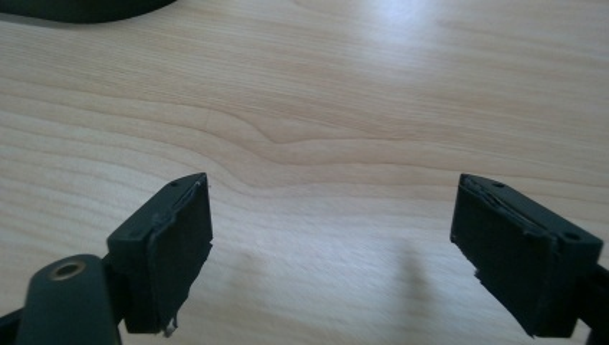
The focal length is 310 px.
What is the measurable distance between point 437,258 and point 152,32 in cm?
20.2

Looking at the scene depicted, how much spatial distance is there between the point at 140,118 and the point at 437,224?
151mm

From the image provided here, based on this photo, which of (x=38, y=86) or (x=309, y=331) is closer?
(x=309, y=331)

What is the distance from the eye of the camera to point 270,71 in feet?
0.568

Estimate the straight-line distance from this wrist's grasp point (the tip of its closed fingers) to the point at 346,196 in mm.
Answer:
25

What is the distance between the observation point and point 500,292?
7.7 centimetres

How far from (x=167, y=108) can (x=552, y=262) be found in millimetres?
165

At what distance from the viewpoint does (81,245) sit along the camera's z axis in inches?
4.99

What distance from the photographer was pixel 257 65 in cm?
17.5

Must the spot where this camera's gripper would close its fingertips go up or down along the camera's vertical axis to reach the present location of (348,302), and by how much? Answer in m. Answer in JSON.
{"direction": "down", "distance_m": 0.039}

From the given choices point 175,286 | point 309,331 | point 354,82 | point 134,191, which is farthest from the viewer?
point 354,82

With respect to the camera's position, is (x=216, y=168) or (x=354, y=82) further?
(x=354, y=82)

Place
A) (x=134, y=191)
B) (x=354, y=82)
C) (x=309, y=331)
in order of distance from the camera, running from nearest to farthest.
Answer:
(x=309, y=331) → (x=134, y=191) → (x=354, y=82)

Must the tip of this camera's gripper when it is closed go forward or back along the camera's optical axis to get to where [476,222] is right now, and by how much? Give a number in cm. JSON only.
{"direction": "back", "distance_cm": 2.8}

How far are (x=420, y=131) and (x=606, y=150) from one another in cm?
8.5

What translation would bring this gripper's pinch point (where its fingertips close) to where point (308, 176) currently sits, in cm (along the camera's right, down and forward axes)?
(-0.7, -0.7, 2.8)

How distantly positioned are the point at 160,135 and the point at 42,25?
133mm

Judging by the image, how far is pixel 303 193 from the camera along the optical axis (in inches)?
5.36

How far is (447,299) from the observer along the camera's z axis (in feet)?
0.375

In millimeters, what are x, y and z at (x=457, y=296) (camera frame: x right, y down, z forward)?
(57, 46, 115)

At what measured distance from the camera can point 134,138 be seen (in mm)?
153

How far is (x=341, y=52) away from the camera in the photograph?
0.179 metres

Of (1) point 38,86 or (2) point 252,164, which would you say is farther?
(1) point 38,86

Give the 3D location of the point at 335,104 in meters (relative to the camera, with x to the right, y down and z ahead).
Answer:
(0.017, -0.035, 0.160)

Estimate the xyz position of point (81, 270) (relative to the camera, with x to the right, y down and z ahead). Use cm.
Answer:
(-4.4, 1.9, 6.1)

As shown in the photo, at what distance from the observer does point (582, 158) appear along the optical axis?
0.142 metres

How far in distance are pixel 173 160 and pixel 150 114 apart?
3.4 centimetres
